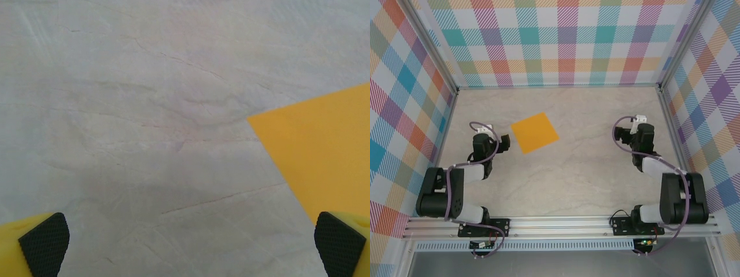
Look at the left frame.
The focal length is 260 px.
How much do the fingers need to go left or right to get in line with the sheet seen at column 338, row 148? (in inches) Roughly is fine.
right 5 inches
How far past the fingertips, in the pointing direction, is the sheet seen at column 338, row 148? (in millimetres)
109 millimetres
